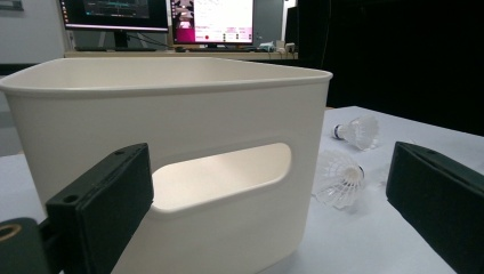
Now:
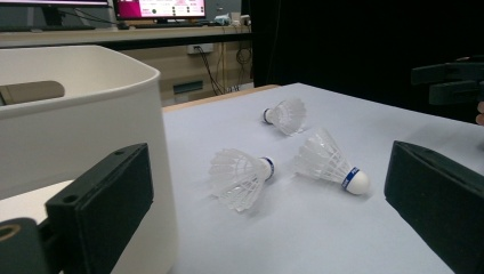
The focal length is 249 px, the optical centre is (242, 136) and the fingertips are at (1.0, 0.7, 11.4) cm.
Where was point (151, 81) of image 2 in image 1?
[323, 78]
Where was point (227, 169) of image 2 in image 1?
[321, 171]
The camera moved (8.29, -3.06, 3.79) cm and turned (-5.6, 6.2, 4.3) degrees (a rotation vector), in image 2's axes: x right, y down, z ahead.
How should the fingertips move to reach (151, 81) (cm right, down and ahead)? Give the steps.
In image 1: (323, 78)
Lens distortion: small
With the camera's turn undone = (323, 78) rotated by (5.6, -6.2, -4.3) degrees = (291, 49)
Parallax in x = 291 − 151 = 140 px
Pixels from centre = 291 − 242 = 49 px
Depth = (focal length × move right − pixels from centre × move ahead) ÷ parallax = (249 × 8.29 − 49 × 3.79) ÷ 140 = (2064.21 − 185.71) ÷ 140 = 1878.5 ÷ 140 = 13.4 cm
Right of the camera = (x − centre x) × depth ÷ focal length = (151 − 242) × 13.4 ÷ 249 = -4.9 cm
Down from the camera = (y − centre y) × depth ÷ focal length = (81 − 136) × 13.4 ÷ 249 = -3.0 cm
Offset = (right, down, depth) − fingertips = (-4.9, -3.0, 13.4) − (1.0, 0.7, 11.4) = (-5.9, -3.7, 2.0) cm
Between the fingers? no
